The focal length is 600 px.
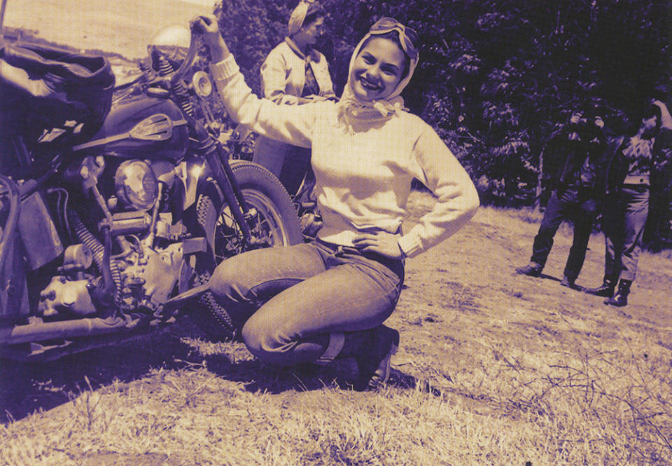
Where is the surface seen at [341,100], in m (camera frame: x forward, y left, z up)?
(2.94, -0.03, 0.65)

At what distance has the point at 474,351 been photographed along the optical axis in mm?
3953

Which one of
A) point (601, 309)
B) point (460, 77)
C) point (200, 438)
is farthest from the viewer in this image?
point (460, 77)

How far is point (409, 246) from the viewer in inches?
109

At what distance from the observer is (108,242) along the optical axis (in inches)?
106

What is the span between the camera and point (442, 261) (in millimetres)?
7094

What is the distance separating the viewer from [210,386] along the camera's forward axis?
3.08 meters

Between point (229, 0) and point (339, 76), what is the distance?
707 cm

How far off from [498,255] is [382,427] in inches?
230

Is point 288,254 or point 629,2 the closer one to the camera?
point 288,254

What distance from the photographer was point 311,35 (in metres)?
4.86

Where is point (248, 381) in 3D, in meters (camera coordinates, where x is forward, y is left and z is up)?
(3.18, 0.46, -0.78)

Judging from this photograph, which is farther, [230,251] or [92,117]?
[230,251]

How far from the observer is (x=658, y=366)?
4.04 m

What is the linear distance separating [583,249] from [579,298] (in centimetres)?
89

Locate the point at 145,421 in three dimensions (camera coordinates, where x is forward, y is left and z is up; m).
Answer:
(2.64, 0.83, -0.83)

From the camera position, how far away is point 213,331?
12.3 ft

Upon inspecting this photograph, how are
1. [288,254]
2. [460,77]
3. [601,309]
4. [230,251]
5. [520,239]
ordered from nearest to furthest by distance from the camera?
1. [288,254]
2. [230,251]
3. [601,309]
4. [520,239]
5. [460,77]

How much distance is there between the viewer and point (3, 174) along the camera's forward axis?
2484 millimetres

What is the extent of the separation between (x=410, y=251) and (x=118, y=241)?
137cm

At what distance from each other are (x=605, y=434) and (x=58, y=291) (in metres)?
2.56

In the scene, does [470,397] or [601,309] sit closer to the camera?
[470,397]

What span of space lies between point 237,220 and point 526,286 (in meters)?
3.90
